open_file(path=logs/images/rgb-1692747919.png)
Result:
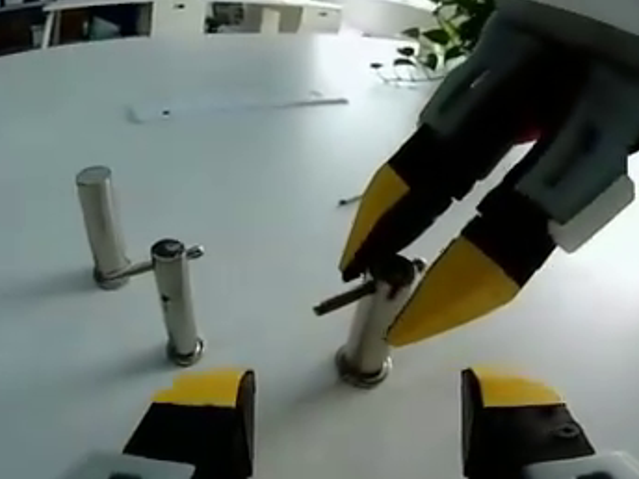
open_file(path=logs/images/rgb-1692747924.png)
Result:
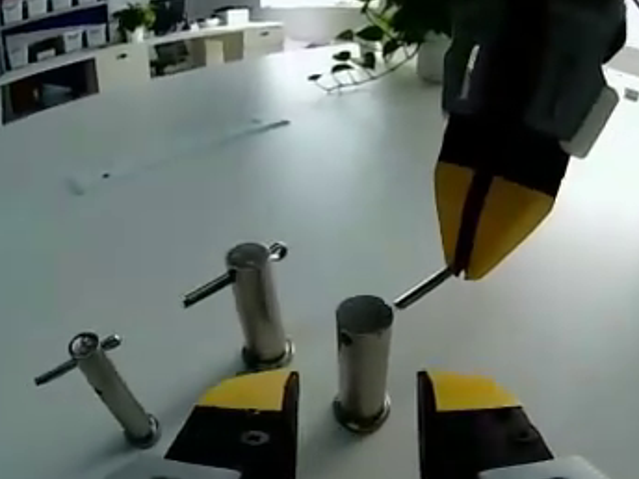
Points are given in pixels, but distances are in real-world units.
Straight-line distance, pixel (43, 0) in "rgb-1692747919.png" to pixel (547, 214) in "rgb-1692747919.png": 514 centimetres.
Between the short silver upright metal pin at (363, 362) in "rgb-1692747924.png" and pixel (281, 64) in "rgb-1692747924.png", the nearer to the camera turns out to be the short silver upright metal pin at (363, 362) in "rgb-1692747924.png".
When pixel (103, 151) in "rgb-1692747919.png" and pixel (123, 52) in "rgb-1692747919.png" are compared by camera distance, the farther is pixel (123, 52) in "rgb-1692747919.png".
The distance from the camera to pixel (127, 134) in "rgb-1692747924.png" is 52 centimetres.
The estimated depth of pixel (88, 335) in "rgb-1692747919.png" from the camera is 17 centimetres.
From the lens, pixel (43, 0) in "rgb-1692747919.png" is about 306 centimetres away.
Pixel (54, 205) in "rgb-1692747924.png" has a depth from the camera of 34 centimetres.
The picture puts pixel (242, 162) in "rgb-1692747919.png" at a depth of 34 centimetres.
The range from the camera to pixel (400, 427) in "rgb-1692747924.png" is 16 centimetres.
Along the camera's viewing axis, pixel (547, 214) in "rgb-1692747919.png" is 11 centimetres out.
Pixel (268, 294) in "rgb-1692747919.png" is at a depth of 22 centimetres.
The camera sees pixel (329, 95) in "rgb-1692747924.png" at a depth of 64 centimetres.
